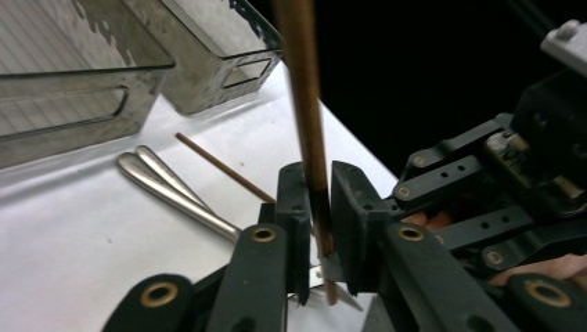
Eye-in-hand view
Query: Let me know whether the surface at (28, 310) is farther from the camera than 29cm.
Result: No.
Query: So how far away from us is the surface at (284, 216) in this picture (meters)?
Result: 0.076m.
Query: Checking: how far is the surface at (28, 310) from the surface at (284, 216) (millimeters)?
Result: 164mm.
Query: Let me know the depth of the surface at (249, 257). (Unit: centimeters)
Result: 6.2cm.
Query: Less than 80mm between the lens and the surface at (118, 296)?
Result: No.
